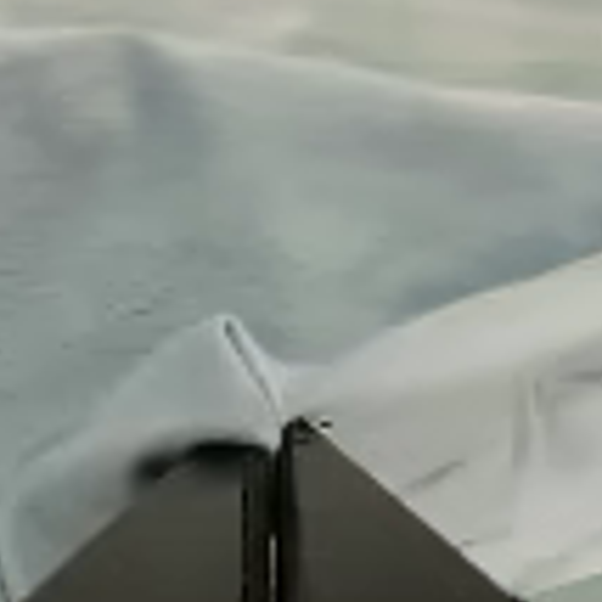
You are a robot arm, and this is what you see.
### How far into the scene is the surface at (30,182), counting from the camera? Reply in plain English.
The camera sees the surface at (30,182) at a depth of 0.280 metres.

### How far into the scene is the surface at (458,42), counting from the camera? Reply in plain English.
The camera sees the surface at (458,42) at a depth of 0.357 metres.

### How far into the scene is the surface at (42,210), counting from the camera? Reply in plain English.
The camera sees the surface at (42,210) at a depth of 0.283 metres.

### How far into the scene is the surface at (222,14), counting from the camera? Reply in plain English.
The camera sees the surface at (222,14) at a depth of 0.305 metres.

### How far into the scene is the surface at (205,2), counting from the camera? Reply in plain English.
The camera sees the surface at (205,2) at a depth of 0.302 metres.

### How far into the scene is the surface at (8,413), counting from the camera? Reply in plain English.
The camera sees the surface at (8,413) at a depth of 0.279 metres.

